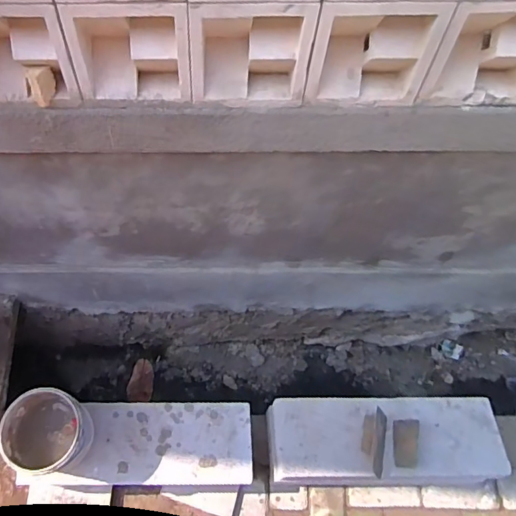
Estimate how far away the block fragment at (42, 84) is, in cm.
86.7
